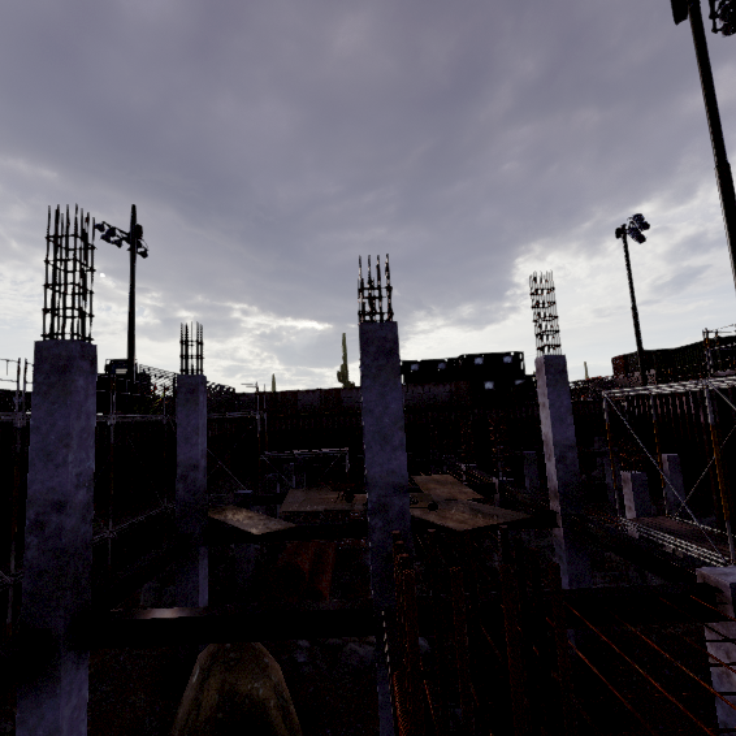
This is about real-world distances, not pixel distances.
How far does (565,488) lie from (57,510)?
36.0 ft

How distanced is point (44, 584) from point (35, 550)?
494mm

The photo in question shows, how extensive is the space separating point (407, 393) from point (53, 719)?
33877 mm

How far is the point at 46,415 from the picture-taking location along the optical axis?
613cm

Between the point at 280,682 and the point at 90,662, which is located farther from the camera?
the point at 90,662

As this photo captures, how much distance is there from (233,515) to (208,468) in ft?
54.2

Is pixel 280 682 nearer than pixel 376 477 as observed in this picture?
No

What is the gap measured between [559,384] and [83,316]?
11.0 m

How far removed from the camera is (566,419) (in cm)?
1126

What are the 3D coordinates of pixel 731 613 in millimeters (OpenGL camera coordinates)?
(5085, -3432, -6022)

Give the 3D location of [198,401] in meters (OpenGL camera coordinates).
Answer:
(-4.61, -0.89, -11.14)

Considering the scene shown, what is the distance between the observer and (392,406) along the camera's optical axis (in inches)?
246

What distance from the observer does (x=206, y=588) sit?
434 inches

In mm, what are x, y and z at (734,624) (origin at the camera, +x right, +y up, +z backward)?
(5094, -3577, -5992)

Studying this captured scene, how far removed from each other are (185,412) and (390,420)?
720 centimetres

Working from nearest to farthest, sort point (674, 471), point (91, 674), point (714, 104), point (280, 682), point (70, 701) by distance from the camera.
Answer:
point (70, 701) → point (280, 682) → point (91, 674) → point (714, 104) → point (674, 471)

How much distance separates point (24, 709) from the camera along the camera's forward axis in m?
5.64

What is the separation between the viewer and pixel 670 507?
2113cm

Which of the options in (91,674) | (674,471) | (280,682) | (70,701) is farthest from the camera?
(674,471)

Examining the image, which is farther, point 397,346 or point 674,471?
point 674,471

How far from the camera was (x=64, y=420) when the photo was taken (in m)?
6.12

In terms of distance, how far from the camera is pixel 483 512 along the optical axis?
11335 mm

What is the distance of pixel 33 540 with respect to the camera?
19.4 ft
